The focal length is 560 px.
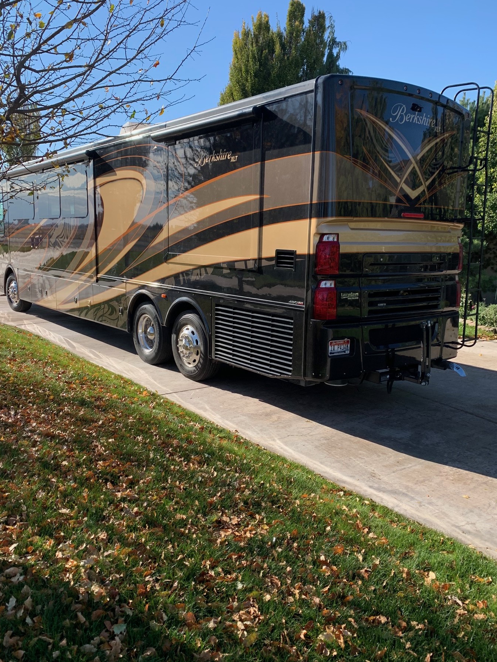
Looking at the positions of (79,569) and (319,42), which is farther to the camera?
(319,42)

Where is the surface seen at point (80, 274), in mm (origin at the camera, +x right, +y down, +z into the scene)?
(-3022, -1025, 10035)

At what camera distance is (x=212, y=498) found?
4.04 metres

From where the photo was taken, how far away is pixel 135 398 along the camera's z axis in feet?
21.3

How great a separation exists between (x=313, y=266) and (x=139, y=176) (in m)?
3.82

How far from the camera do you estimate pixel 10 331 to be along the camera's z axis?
10.3 metres

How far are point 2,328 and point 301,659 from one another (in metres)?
9.50

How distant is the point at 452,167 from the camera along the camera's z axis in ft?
21.2

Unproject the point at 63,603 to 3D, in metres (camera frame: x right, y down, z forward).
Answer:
(-0.92, 1.35, 2.78)

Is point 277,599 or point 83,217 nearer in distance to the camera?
point 277,599

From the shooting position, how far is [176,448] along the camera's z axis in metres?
4.95

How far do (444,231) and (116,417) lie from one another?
426cm

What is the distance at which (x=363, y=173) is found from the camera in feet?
18.1

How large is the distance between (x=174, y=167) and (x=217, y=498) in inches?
189

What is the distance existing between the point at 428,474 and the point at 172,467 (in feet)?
7.44

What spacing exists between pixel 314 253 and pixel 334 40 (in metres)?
29.2

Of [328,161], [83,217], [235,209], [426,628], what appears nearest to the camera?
[426,628]

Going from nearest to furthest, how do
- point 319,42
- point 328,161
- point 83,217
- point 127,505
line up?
point 127,505
point 328,161
point 83,217
point 319,42

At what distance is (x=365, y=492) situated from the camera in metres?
4.64

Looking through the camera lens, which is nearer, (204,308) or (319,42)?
(204,308)

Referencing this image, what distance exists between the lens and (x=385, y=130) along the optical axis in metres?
5.65

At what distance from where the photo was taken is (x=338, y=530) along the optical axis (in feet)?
12.6

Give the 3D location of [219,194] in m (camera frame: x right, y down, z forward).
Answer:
(-0.35, -1.61, 6.59)
